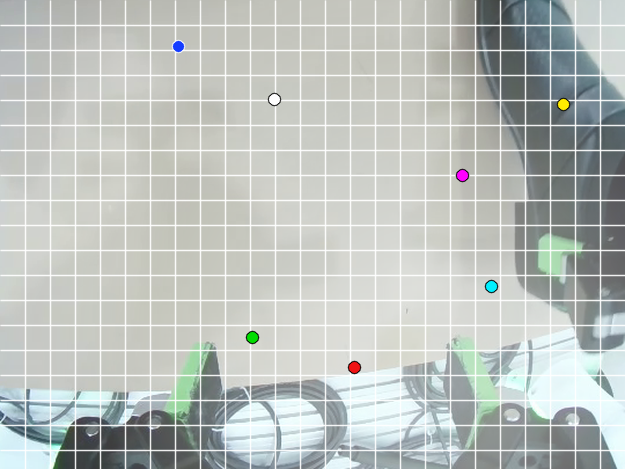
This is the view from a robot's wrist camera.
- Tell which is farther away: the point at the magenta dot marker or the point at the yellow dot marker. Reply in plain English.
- The point at the magenta dot marker, by depth.
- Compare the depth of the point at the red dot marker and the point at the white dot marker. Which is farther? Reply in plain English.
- The point at the red dot marker sits farther back.
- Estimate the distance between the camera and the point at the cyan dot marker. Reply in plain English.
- It's 32.7 cm away.
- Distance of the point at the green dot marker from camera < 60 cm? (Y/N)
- Y
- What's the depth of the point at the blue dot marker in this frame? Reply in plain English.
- The camera is 23.4 cm from the point at the blue dot marker.
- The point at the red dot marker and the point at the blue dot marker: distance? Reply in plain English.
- ~26.5 cm
